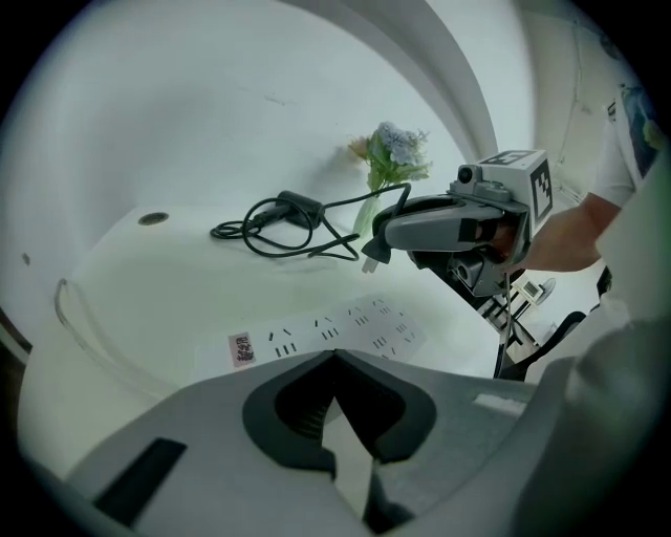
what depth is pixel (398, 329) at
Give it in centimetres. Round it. approx. 17 centimetres
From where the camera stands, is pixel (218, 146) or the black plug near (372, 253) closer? the black plug near (372, 253)
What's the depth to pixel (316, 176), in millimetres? approx. 437 millimetres
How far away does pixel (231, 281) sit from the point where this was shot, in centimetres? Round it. approx. 19 centimetres
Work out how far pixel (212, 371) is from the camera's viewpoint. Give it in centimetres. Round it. approx. 8 centimetres
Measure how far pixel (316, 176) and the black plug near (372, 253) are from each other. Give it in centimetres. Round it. approx. 41 centimetres
